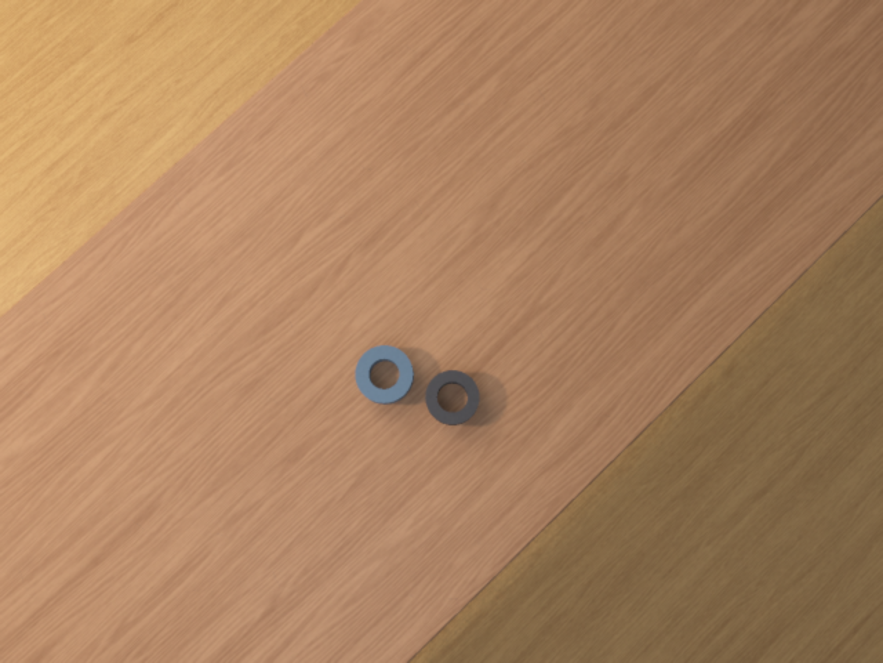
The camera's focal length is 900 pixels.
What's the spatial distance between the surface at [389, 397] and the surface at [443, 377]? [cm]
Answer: 5.9 cm
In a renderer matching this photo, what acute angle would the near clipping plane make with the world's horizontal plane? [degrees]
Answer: 9°
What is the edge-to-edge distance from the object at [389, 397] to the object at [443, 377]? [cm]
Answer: 1.7 cm
